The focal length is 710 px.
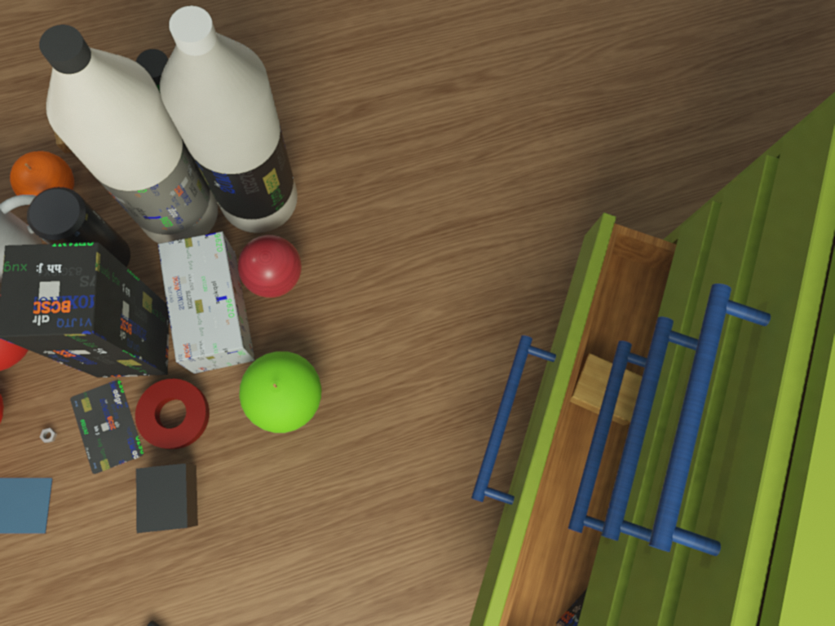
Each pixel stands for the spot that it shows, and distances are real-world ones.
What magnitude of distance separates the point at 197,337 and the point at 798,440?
0.530 m

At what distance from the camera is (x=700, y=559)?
0.393m

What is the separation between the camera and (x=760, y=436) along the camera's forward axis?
37.5cm

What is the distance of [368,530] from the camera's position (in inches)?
28.80

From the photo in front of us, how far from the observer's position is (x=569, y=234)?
82.4cm

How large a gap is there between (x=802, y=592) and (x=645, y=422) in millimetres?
156

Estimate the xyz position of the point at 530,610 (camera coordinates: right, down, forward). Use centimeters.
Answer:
(10.0, 26.3, 62.7)

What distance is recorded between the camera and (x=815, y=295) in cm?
38.5

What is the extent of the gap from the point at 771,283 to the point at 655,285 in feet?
0.941

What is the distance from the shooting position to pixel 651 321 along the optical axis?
698 millimetres

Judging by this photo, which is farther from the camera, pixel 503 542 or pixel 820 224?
pixel 503 542

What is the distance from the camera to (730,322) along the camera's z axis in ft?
1.525

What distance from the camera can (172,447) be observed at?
0.721 metres

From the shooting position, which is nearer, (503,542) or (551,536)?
(503,542)

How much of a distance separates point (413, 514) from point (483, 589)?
14.1 cm

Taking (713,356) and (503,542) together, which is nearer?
(713,356)

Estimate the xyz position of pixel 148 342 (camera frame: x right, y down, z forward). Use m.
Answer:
(-0.264, 0.029, 0.695)
